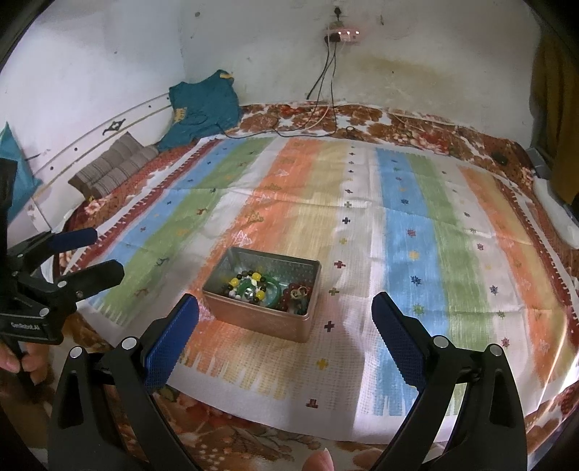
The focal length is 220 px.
**Need depth of point (477, 249) from the camera.**
~36.1 centimetres

**Need depth of the jewelry at (268, 288) from the camera.**
~33.2 centimetres

**Need depth of point (312, 150) from the camera.**
~69.7 centimetres

